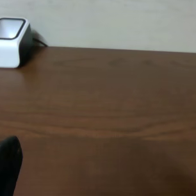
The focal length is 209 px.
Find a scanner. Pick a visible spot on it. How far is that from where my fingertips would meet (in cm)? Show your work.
Where the fingertips would meet: pixel (124, 156), depth ≈ 9.5 cm
Scanner: pixel (4, 42), depth ≈ 46.2 cm
Ahead = object depth - fingertip depth = 46.2 - 9.5 = 36.7 cm
Right of the fingertips ≈ -26.8 cm
Down from the fingertips ≈ -12.0 cm
Total distance = sqrt(ahead^2 + right^2 + down^2) = sqrt(36.7^2 + (-26.8)^2 + (-12.0)^2) = 47.0 cm
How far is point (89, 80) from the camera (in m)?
0.457
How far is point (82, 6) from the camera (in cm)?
55.7
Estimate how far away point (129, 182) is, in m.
0.258
